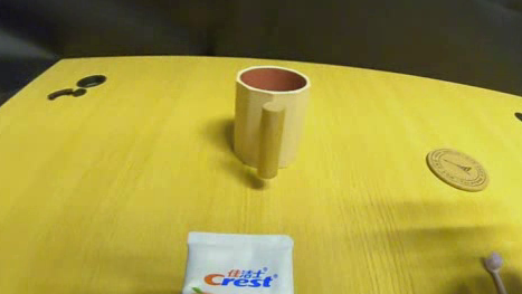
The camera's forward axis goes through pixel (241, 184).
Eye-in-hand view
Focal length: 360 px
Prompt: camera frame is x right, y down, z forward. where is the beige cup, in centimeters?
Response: (3.0, -4.8, 33.1)

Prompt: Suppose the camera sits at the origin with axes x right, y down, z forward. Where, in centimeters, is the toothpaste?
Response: (-0.1, 3.6, 14.7)

